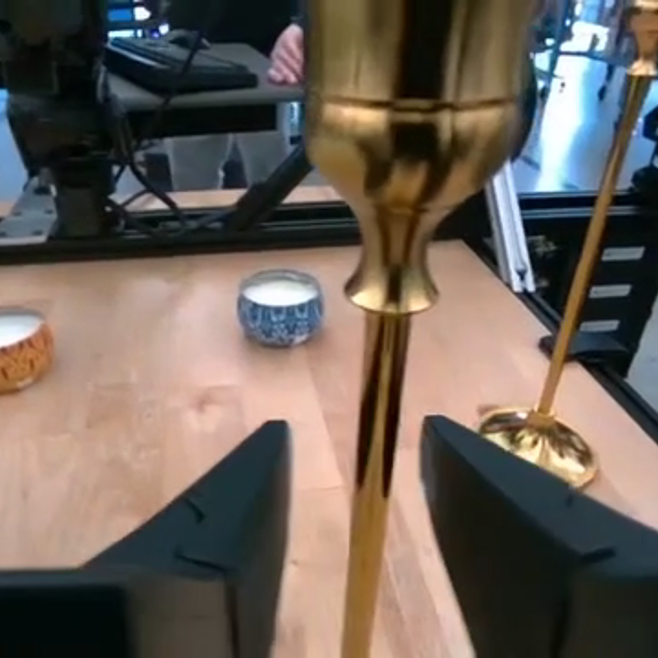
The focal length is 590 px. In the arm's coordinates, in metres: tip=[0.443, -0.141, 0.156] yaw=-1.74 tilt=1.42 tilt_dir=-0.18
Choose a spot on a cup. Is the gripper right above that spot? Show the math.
Cup: at (410, 110)
Spot straight below the gripper: below the picture
Gap right in the picture ≈ 0.000 m
Gap up in the picture ≈ -0.024 m, after correcting for the viewing angle (in raw pixels, the point is above the landing spot)
Picture right, in the arm's axes = (cos(yaw), sin(yaw)) = (cos(-1.74), sin(-1.74)) = (-0.168, -0.986)
Picture up, in the arm's axes = (-sin(yaw), cos(yaw)) = (0.986, -0.168)
Move = gap right × picture right + gap up × picture up = 0.000 × (-0.168, -0.986) + (-0.024) × (0.986, -0.168) = (-0.024, 0.004) m
New position = tip + move = (0.443, -0.141) + (-0.024, 0.004) = (0.419, -0.137) m
Distance to move = √((-0.024)² + 0.004²) = 0.024 m
Lined up (within 0.02 m)? 0.024 ≥ 0.02, so no
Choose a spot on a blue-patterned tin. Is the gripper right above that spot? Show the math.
Blue-patterned tin: at (280, 306)
Spot straight below the gripper: below the picture
Gap right in the picture ≈ -0.018 m
Gap up in the picture ≈ 0.273 m
Picture right, in the arm's axes = (cos(yaw), sin(yaw)) = (cos(-1.74), sin(-1.74)) = (-0.168, -0.986)
Picture up, in the arm's axes = (-sin(yaw), cos(yaw)) = (0.986, -0.168)
Move = gap right × picture right + gap up × picture up = -0.018 × (-0.168, -0.986) + 0.273 × (0.986, -0.168) = (0.272, -0.028) m
New position = tip + move = (0.443, -0.141) + (0.272, -0.028) = (0.715, -0.169) m
Distance to move = √(0.272² + (-0.028)²) = 0.273 m
Lined up (within 0.02 m)? 0.273 ≥ 0.02, so no
